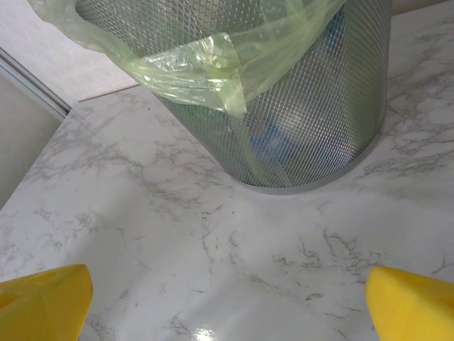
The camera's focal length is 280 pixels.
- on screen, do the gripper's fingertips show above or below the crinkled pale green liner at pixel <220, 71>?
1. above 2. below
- 2.
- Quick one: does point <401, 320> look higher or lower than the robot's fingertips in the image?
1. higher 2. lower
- 2.
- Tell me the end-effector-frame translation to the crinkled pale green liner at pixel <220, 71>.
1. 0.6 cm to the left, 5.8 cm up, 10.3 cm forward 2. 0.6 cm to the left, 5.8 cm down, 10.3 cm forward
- 1.
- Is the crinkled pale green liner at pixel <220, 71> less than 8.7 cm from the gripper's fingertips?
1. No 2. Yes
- 1.
